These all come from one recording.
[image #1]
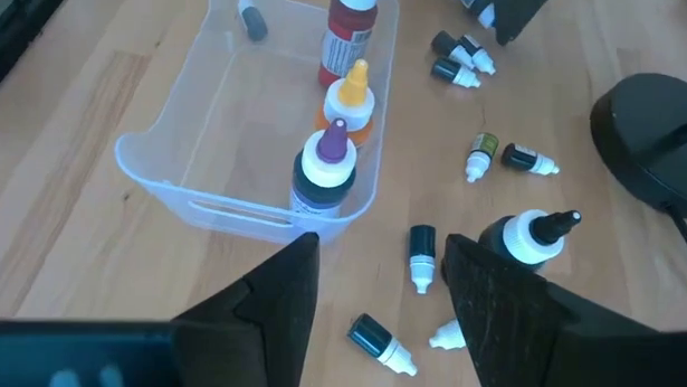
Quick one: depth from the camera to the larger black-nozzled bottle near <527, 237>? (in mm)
roughly 188 millimeters
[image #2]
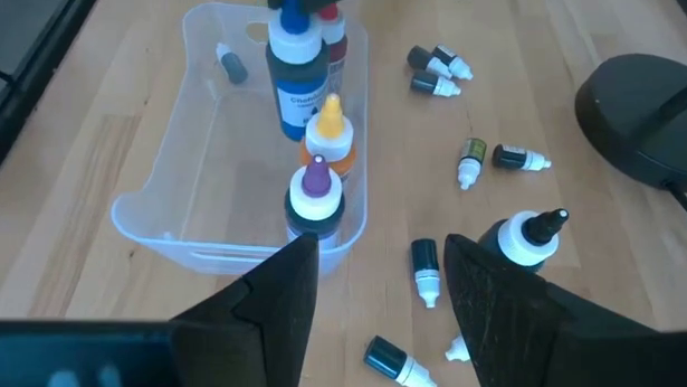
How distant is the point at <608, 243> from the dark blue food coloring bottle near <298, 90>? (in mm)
roughly 280 millimeters
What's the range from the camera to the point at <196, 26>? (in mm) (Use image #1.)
roughly 333 millimeters
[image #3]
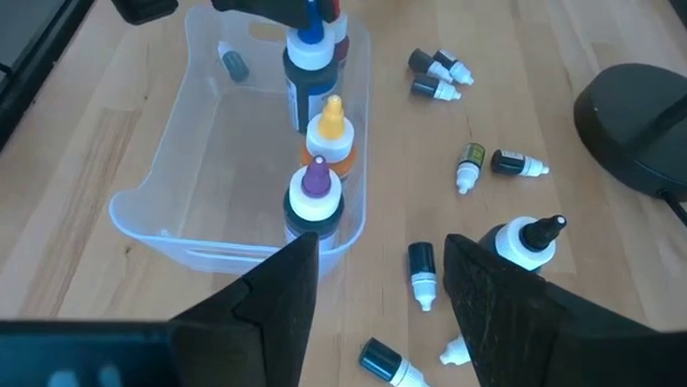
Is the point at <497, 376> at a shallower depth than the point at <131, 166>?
yes
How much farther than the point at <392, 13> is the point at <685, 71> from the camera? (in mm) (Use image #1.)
roughly 154 millimeters
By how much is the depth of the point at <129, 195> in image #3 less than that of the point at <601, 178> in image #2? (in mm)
113 millimeters
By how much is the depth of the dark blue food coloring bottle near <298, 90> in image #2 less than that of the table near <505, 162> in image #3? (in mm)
97 millimeters
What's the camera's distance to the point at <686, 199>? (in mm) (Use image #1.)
roughly 310 millimeters
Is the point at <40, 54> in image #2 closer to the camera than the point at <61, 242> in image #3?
no
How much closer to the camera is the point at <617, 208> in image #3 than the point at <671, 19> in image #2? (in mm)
137 millimeters
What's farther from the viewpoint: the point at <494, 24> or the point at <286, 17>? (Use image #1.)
the point at <494, 24>
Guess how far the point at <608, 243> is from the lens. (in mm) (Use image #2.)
roughly 297 millimeters
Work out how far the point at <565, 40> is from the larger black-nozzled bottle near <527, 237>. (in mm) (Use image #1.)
roughly 341 millimeters
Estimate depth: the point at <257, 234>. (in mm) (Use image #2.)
roughly 279 millimeters
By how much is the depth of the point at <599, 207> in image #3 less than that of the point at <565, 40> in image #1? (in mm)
94 millimeters
